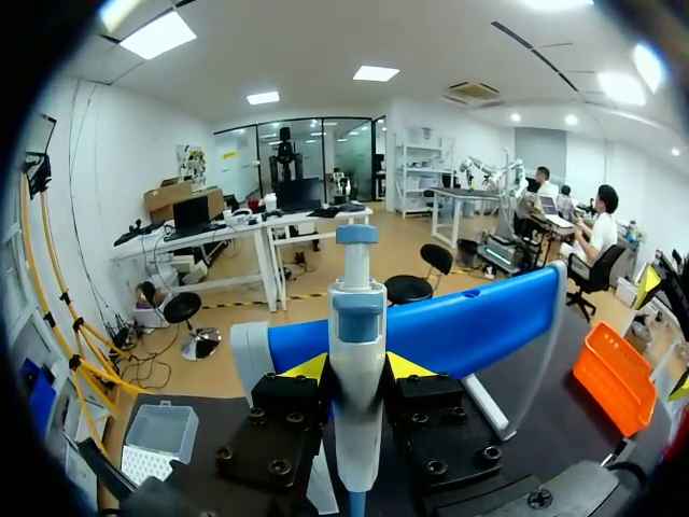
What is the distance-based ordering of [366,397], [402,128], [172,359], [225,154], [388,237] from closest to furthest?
[366,397] → [172,359] → [388,237] → [402,128] → [225,154]

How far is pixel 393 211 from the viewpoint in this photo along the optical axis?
483.3cm

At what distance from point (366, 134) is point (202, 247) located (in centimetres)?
460.2

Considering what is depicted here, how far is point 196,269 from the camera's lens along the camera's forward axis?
86.40 inches

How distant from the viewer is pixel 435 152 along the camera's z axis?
13.693ft

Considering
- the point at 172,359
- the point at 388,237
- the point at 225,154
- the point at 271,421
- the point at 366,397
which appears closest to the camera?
the point at 271,421

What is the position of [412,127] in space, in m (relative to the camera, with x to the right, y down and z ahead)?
(1.149, -2.799, 3.810)

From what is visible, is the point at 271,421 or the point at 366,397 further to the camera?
the point at 366,397

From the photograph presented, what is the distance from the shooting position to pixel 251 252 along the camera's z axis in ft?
9.750

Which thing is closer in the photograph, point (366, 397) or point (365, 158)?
point (366, 397)

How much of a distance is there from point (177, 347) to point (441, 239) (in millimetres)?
3412

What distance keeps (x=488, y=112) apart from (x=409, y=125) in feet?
6.243

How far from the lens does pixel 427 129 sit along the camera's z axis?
12.264ft

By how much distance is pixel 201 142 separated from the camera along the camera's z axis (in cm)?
344.2

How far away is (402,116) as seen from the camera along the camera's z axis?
378.3 centimetres

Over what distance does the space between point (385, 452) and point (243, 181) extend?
5.807 metres

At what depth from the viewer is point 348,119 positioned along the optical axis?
4.745 m

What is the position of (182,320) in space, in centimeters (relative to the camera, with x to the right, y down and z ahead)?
(-111.8, 33.5, 114.7)

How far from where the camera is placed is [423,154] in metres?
4.159

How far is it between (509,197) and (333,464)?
117.62 inches

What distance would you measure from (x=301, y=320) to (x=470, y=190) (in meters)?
2.979

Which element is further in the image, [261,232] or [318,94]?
[318,94]

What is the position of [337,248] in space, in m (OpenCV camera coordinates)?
(-0.229, -0.271, 3.017)
